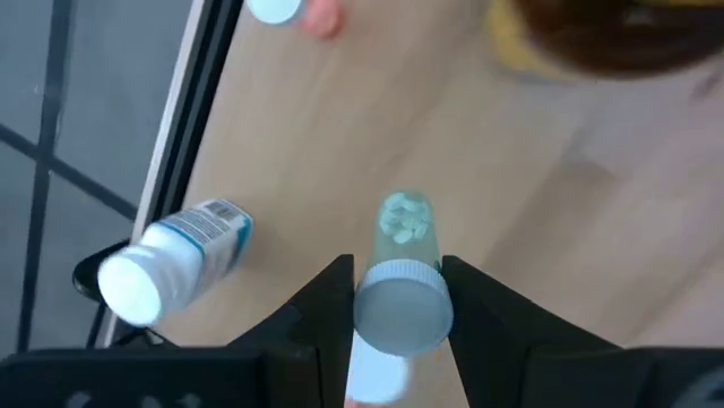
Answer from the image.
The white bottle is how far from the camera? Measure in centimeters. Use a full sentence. The depth of the white bottle is 18.5 cm.
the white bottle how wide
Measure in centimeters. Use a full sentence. A grasp on the white bottle requires a jaw opening of about 4.8 cm.
